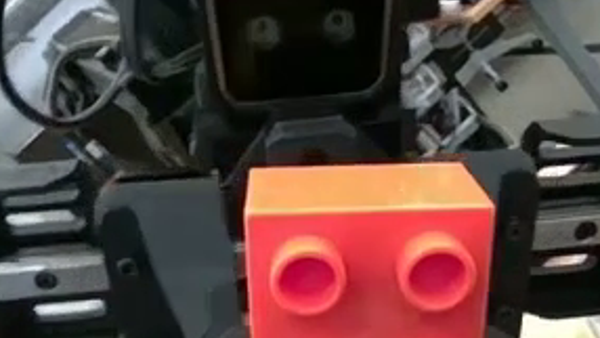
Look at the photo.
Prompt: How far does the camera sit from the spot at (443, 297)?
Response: 81 millimetres

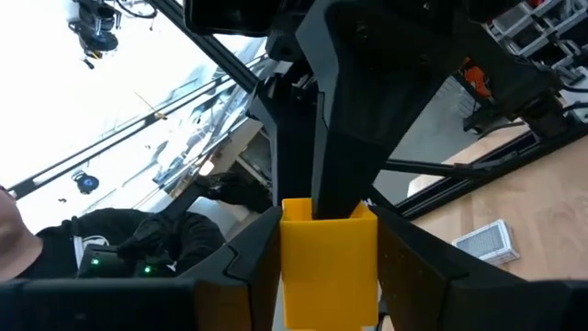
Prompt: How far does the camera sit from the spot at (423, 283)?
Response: 66 millimetres

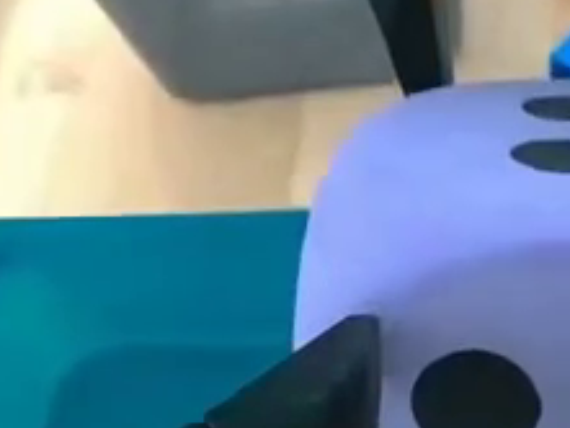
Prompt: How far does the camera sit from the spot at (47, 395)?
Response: 282 millimetres

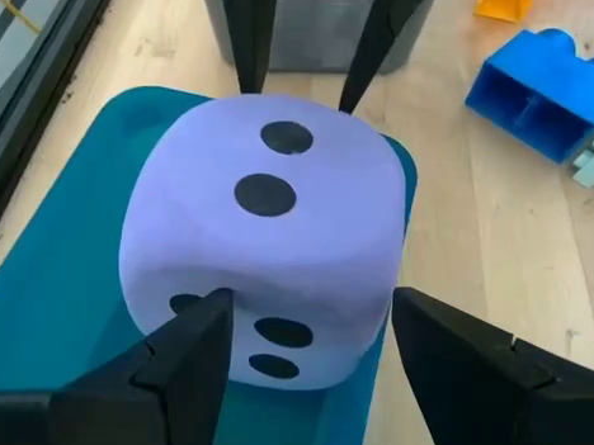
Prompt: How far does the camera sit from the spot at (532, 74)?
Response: 216 millimetres

